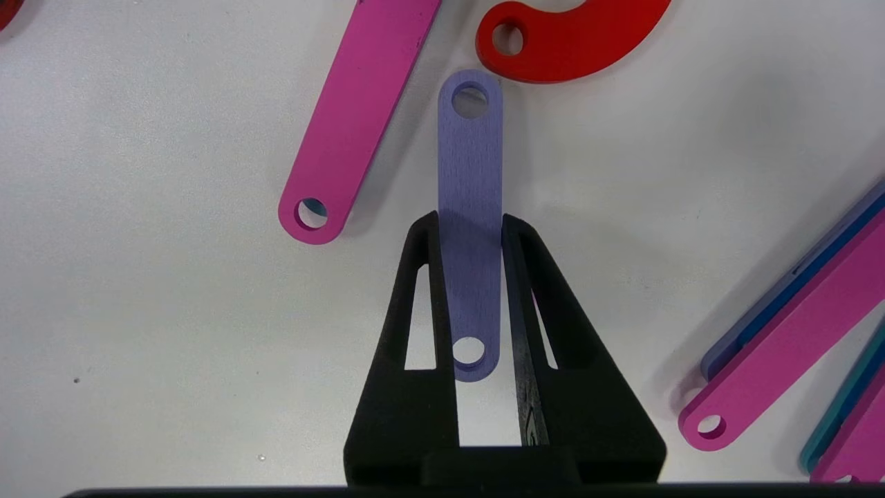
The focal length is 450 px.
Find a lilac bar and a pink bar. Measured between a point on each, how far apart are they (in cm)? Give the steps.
Lilac bar: at (469, 180), depth: about 11.8 cm
Pink bar: at (360, 117), depth: about 12.6 cm
Difference in the image plane: about 3.6 cm
Depth difference = 12.6 - 11.8 = 0.8 cm
Total distance = sqrt(difference in the image plane^2 + depth difference^2) = sqrt(3.6^2 + 0.8^2) = 3.7 cm
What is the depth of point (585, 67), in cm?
12.5
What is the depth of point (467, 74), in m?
0.121
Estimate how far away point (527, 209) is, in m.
0.141
